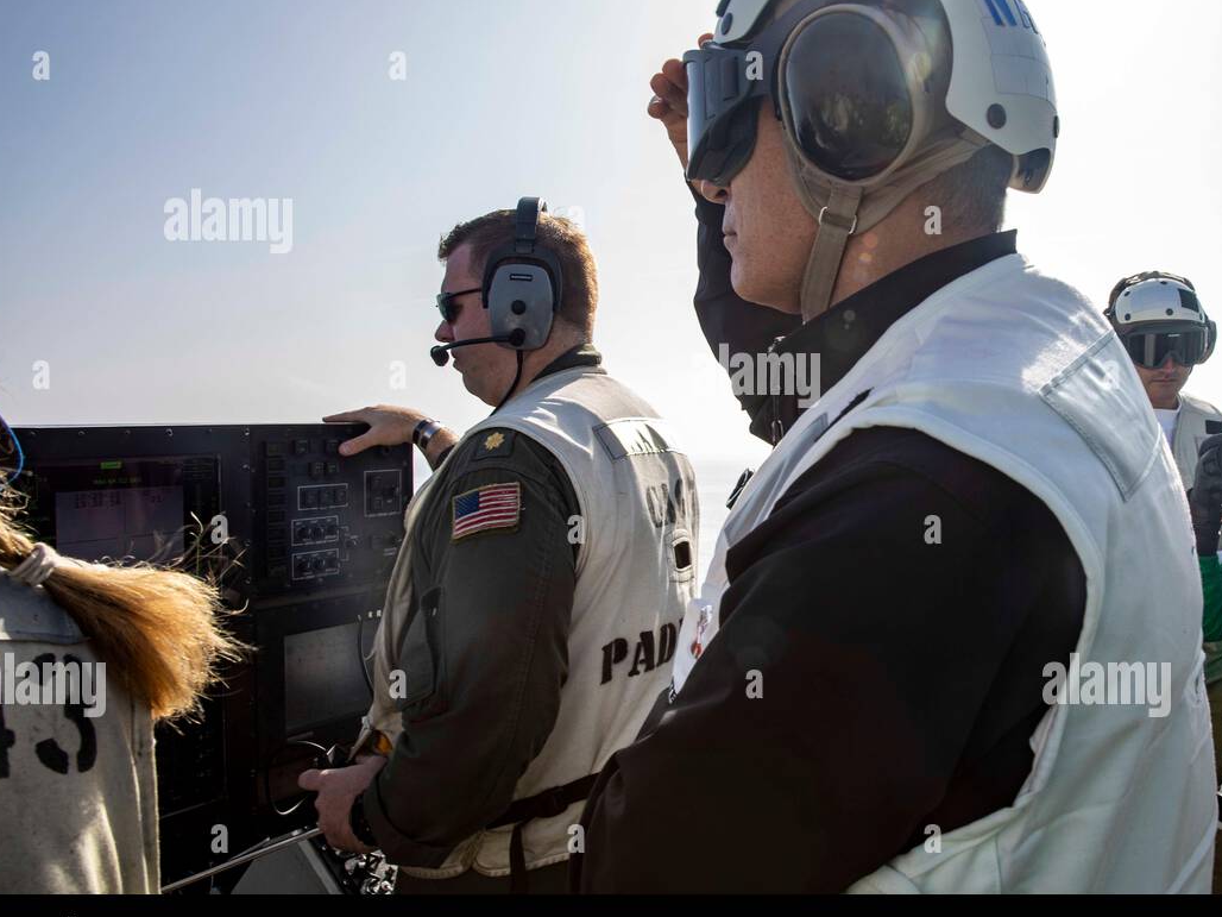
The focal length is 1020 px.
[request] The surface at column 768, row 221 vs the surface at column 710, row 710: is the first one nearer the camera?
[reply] No.
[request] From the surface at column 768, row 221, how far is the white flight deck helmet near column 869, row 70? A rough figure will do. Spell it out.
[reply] Six inches.
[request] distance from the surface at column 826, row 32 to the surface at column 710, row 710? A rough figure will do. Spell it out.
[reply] Twenty-one inches.
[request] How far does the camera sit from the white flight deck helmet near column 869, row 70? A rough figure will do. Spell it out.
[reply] Thirty-two inches.
